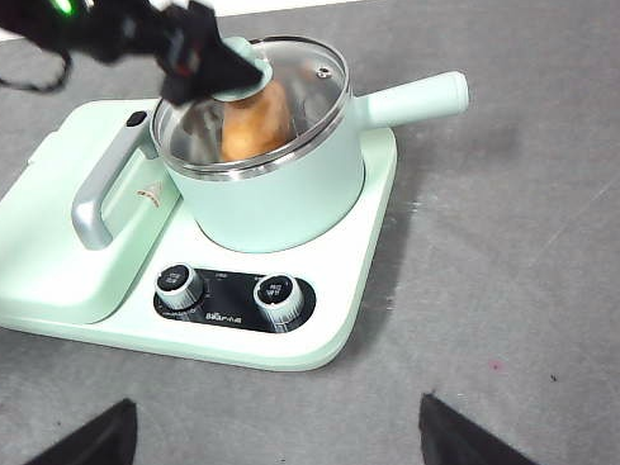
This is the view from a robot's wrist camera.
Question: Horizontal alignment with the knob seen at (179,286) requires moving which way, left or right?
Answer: left

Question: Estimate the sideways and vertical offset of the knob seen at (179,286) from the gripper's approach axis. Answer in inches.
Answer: 2.9 in left / 3.5 in down

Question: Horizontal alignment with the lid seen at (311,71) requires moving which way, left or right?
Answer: right

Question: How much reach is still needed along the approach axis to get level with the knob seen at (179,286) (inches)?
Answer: around 11.7 in

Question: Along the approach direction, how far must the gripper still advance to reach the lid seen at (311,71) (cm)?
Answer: around 36.0 cm

